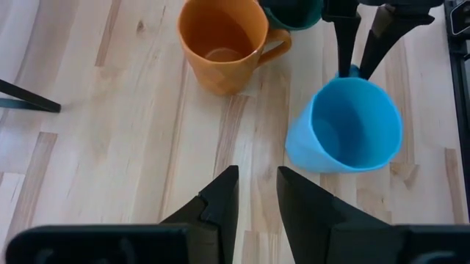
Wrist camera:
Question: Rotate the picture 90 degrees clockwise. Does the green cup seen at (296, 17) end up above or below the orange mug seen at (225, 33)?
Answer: below

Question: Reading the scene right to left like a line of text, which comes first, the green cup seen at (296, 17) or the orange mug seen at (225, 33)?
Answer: the green cup

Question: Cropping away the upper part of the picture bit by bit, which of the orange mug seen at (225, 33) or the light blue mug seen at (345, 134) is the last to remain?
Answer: the light blue mug

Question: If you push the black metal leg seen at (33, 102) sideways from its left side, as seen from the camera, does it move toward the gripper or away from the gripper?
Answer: toward the gripper

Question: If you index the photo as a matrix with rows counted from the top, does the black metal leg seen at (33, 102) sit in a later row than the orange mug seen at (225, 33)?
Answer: yes

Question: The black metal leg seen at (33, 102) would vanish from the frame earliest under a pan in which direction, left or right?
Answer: right

